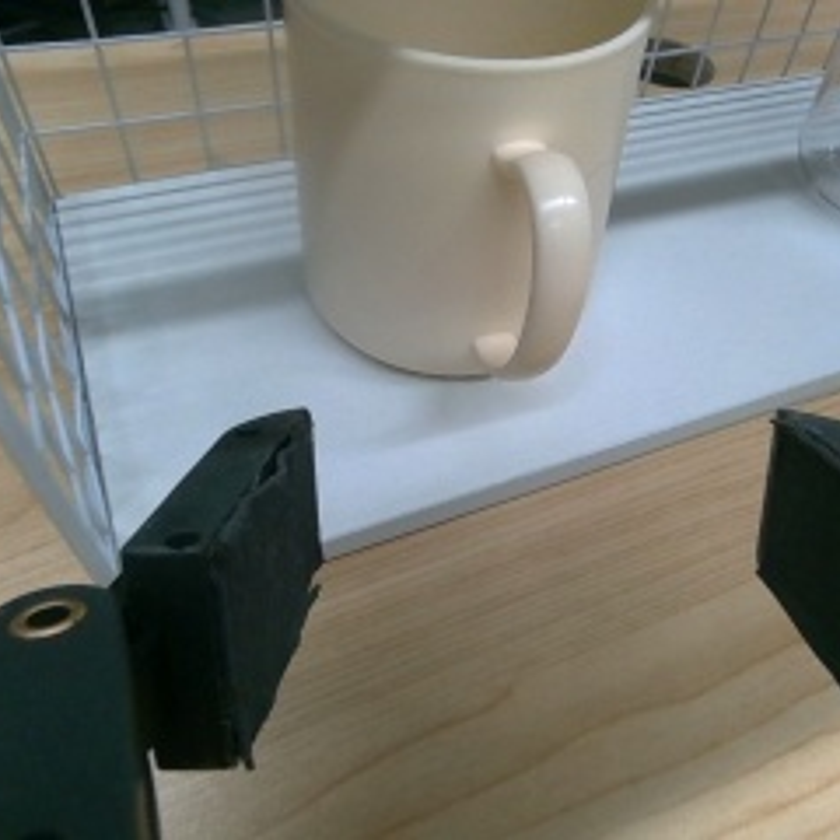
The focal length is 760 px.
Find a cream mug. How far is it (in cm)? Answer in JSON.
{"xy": [425, 173], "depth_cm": 15.6}
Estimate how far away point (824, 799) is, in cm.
16.8
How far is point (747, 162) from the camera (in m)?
0.292
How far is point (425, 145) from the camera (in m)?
0.152
